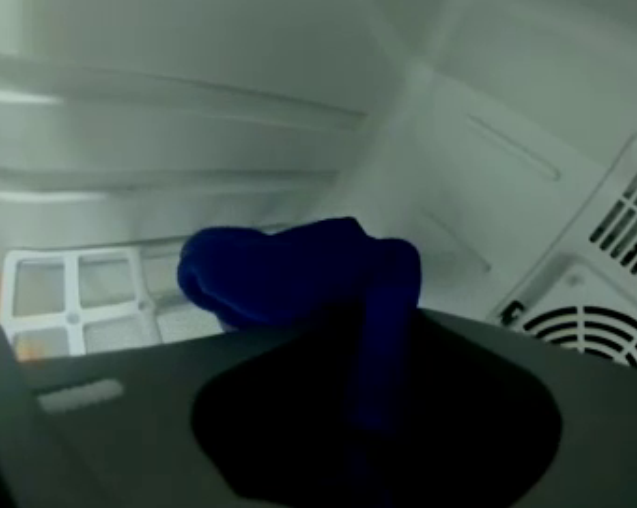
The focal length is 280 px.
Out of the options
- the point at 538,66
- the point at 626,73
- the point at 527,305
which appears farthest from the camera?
the point at 527,305

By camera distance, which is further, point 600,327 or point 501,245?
point 501,245

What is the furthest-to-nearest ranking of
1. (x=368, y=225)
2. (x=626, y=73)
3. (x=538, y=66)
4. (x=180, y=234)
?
(x=368, y=225)
(x=180, y=234)
(x=538, y=66)
(x=626, y=73)

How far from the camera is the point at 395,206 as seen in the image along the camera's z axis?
0.549 feet

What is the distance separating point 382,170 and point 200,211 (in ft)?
0.349

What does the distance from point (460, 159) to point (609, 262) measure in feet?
0.290

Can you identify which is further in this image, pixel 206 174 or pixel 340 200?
pixel 340 200

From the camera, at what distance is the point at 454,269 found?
0.148 m

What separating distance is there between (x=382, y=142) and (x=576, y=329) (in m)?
0.145

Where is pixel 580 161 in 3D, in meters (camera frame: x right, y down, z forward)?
(0.111, -0.033, 0.084)

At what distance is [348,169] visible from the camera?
17.5cm

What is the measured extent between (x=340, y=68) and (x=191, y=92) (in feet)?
0.226

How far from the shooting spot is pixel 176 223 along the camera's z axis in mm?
141

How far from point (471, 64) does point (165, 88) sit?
140 mm

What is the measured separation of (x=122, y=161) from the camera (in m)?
0.103

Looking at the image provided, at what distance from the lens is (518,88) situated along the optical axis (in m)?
0.093

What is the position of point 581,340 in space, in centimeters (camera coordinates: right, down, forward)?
(11.1, 4.7, 9.5)

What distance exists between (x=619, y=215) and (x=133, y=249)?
22.2cm

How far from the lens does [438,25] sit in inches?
4.25

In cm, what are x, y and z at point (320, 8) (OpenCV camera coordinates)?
(-0.4, -9.7, 8.7)

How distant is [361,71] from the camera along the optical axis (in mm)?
121

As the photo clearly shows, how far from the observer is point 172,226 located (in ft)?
0.464

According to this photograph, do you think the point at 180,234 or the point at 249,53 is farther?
the point at 180,234
